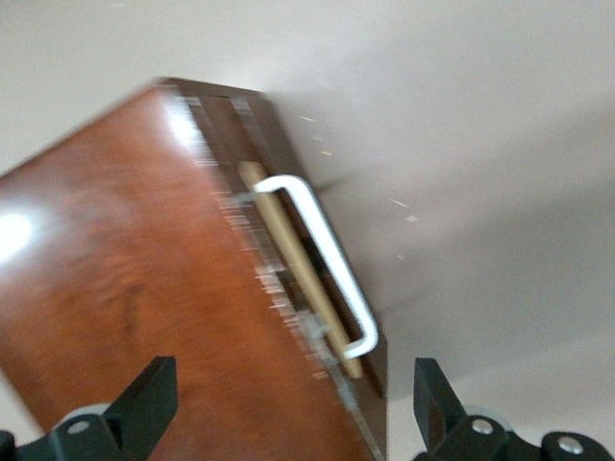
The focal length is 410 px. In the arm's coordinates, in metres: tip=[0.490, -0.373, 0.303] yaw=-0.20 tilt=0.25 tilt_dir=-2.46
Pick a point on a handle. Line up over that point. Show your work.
Handle: at (299, 189)
Where the gripper would land: (357, 192)
Gap right in the image ≈ -0.038 m
Gap up in the image ≈ 0.032 m
Image right, in the arm's axes = (cos(yaw), sin(yaw)) = (cos(-0.20), sin(-0.20)) = (0.980, -0.199)
Image up, in the arm's axes = (-sin(yaw), cos(yaw)) = (0.199, 0.980)
Move = gap right * image right + gap up * image up = -0.038 * (0.980, -0.199) + 0.032 * (0.199, 0.980) = (-0.031, 0.039) m
New position = tip + move = (0.490, -0.373) + (-0.031, 0.039) = (0.459, -0.334) m
Length of the move = sqrt((-0.031)^2 + 0.039^2) = 0.050 m
Lined up before the move (within 0.02 m)? 0.050 >= 0.02, so no
